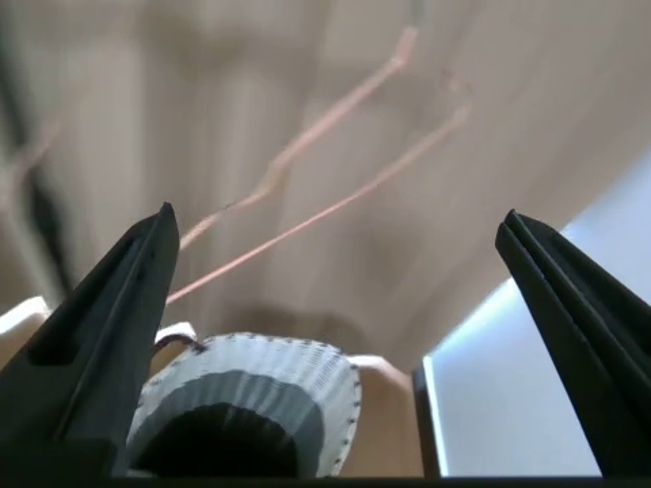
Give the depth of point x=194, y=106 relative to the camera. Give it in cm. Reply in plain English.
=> From the viewpoint of this photo, point x=194, y=106 is 60.9 cm away.
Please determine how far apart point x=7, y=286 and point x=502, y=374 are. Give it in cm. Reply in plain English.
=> The distance separating point x=7, y=286 and point x=502, y=374 is roughly 106.0 cm.
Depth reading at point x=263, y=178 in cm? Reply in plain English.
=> From the viewpoint of this photo, point x=263, y=178 is 73.6 cm away.
